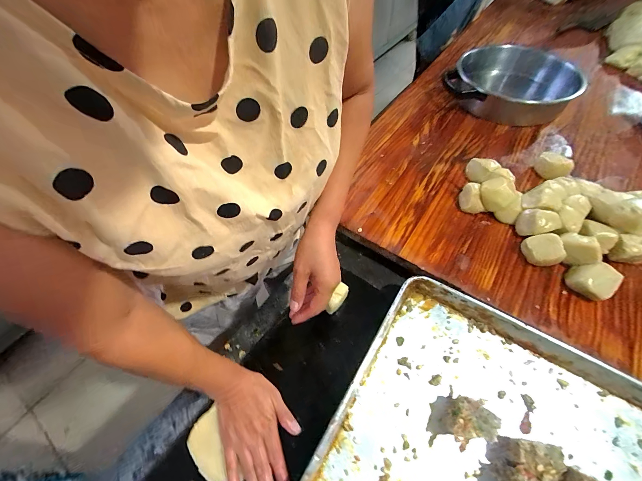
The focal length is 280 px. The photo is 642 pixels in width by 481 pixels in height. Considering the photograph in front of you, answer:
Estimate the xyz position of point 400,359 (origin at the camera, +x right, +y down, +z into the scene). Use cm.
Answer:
(13.6, 20.3, 46.9)

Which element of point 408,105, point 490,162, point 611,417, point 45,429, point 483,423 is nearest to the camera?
point 483,423

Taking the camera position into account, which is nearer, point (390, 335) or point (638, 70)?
point (390, 335)

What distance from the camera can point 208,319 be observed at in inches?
22.40

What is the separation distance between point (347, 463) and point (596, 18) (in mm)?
1821

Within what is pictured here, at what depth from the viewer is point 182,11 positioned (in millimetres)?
169

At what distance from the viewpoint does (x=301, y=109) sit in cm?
25.0

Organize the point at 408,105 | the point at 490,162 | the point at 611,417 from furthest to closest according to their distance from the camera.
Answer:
the point at 408,105 > the point at 490,162 > the point at 611,417

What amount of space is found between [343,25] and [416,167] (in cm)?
51.8

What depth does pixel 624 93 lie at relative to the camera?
2.751 ft

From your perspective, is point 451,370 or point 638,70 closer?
point 451,370

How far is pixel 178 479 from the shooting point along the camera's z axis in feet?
1.316

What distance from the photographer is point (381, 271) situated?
579 millimetres

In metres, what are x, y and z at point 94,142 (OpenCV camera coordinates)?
(-0.129, -0.056, 0.157)

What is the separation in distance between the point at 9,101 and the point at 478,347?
23.82 inches

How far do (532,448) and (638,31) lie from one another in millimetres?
1401

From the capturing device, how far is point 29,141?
0.139m

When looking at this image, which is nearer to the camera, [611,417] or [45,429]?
[611,417]

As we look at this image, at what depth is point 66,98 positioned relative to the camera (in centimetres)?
14.2

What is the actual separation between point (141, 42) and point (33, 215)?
0.386 feet

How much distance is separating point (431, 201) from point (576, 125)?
0.607 meters

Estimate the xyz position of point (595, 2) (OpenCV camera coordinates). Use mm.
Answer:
(1151, -998, 1152)

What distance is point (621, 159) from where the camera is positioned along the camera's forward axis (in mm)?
714
